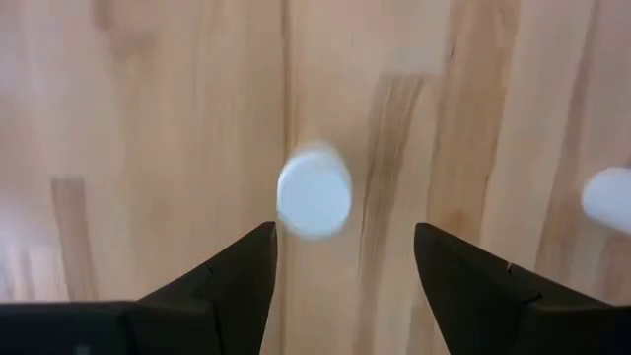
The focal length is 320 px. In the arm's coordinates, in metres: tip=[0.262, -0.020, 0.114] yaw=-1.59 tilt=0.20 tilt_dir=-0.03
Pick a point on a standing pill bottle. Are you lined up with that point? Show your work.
Standing pill bottle: pixel (314, 192)
Where the gripper would land: (334, 187)
Error right in the picture ≈ -0.014 m
Error up in the picture ≈ -0.003 m
Picture right, in the arm's axes = (cos(yaw), sin(yaw)) = (cos(-1.59), sin(-1.59)) = (-0.019, -1.000)
Picture up, in the arm's axes = (-sin(yaw), cos(yaw)) = (1.000, -0.019)
Move = error right × picture right + error up × picture up = -0.014 × (-0.019, -1.000) + (-0.003) × (1.000, -0.019) = (-0.003, 0.014) m
Goal = tip + move = (0.262, -0.020) + (-0.003, 0.014) = (0.259, -0.006) m
Distance to move = √((-0.003)² + 0.014²) = 0.014 m
Lined up (within 0.02 m)? 0.014 < 0.02, so yes
